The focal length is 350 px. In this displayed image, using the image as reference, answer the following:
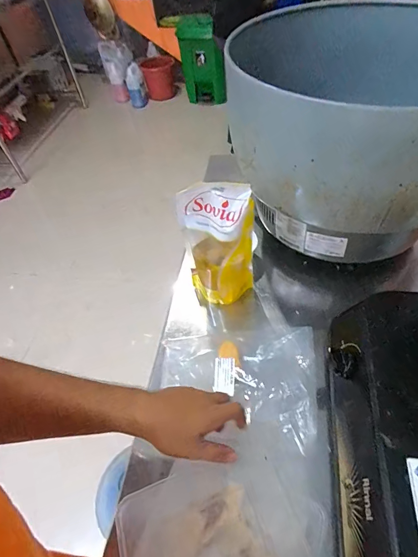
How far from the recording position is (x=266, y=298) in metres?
0.71

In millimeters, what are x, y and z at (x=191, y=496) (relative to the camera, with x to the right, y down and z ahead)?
(-21, 279, 458)

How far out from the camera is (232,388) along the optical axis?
1.766 ft

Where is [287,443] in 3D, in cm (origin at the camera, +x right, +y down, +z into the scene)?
(11.2, 23.6, 50.1)

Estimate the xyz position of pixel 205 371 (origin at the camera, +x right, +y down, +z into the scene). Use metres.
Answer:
(-0.005, 0.145, 0.555)

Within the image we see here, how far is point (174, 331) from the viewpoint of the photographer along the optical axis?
76.7cm

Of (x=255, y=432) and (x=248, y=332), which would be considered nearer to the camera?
(x=255, y=432)

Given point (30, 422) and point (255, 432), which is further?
point (255, 432)

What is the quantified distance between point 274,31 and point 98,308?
0.64 m

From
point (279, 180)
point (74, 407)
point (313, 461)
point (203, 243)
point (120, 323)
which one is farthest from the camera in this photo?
point (120, 323)

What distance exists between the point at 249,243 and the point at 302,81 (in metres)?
0.40

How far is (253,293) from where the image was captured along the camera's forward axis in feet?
2.34

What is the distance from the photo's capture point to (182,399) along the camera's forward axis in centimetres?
40.4

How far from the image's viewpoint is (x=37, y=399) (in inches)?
14.32

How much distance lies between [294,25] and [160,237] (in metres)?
0.50

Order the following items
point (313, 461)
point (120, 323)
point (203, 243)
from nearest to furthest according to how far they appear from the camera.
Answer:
1. point (313, 461)
2. point (203, 243)
3. point (120, 323)

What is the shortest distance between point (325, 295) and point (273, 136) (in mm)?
407

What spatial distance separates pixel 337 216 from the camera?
545 millimetres

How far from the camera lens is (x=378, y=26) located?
0.66 m

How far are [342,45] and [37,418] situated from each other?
2.724 ft

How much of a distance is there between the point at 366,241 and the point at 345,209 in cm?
12.2

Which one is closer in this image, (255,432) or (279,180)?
(255,432)

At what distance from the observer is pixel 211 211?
0.55 meters
